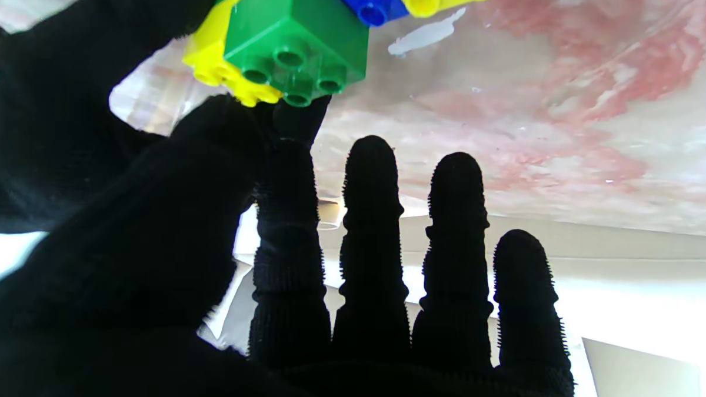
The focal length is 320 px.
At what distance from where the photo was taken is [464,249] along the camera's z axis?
12.6 cm

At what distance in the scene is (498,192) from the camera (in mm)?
337

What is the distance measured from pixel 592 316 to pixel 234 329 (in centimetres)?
67.8

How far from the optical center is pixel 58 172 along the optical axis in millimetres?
119

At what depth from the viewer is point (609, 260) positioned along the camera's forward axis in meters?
0.344

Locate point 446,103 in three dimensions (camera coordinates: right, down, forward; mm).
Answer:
(55, -56, 189)

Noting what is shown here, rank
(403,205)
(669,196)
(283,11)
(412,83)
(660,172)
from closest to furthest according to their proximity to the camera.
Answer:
(283,11), (412,83), (660,172), (669,196), (403,205)

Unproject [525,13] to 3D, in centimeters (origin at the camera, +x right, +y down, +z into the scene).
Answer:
(6.3, -6.7, 11.6)

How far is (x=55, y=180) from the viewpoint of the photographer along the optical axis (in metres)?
0.120

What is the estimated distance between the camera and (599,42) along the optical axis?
0.120 meters

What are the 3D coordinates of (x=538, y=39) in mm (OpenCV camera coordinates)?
(73, -63, 126)

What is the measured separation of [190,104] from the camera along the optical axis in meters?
0.286

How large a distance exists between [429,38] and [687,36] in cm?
9.0

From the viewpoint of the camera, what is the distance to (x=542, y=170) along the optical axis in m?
0.253

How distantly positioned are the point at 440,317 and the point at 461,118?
0.133 meters

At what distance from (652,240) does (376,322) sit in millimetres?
377

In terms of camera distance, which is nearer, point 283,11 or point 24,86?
point 283,11

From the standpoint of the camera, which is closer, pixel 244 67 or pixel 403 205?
pixel 244 67

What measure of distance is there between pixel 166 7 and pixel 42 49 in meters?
0.042

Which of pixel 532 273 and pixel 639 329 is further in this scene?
pixel 639 329

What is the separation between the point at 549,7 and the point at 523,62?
31 mm

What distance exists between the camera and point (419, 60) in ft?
0.514

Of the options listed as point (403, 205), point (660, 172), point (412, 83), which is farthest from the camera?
point (403, 205)
